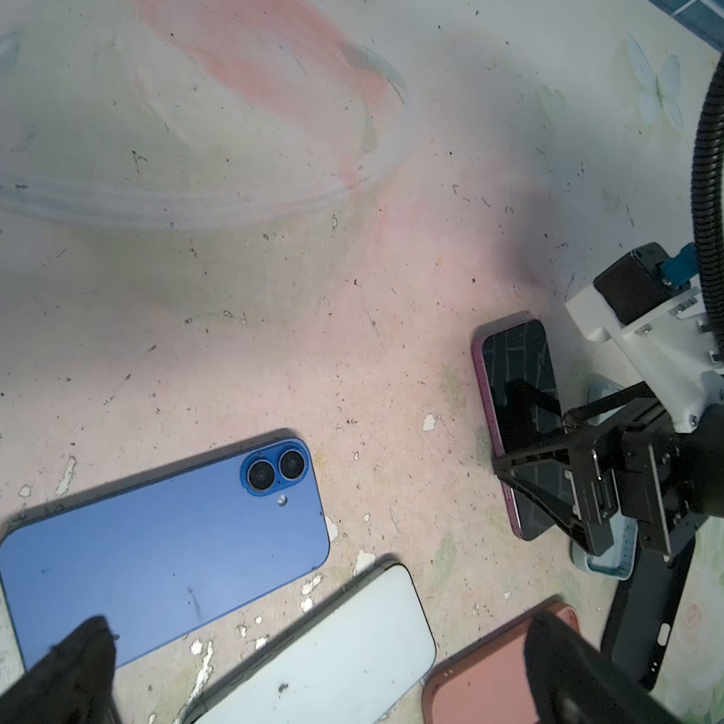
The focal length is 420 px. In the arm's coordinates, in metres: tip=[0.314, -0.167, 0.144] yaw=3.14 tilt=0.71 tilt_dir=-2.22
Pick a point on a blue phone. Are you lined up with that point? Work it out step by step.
Blue phone: at (161, 550)
Where the gripper would land, going straight down: (192, 520)
Offset right in the image ≈ -0.014 m
Offset up in the image ≈ -0.012 m
Image right, in the arm's axes = (cos(yaw), sin(yaw)) = (cos(3.14), sin(3.14)) = (-1.000, 0.002)
Image up, in the arm's axes = (-sin(yaw), cos(yaw)) = (-0.002, -1.000)
Move = offset right * image right + offset up * image up = -0.014 * (-1.000, 0.002) + (-0.012) * (-0.002, -1.000) = (0.014, 0.012) m
Target = tip + move = (0.314, -0.167) + (0.014, 0.012) = (0.328, -0.155) m
Distance to move = sqrt(0.014^2 + 0.012^2) = 0.018 m
Lined up (within 0.02 m)? 0.018 < 0.02, so yes
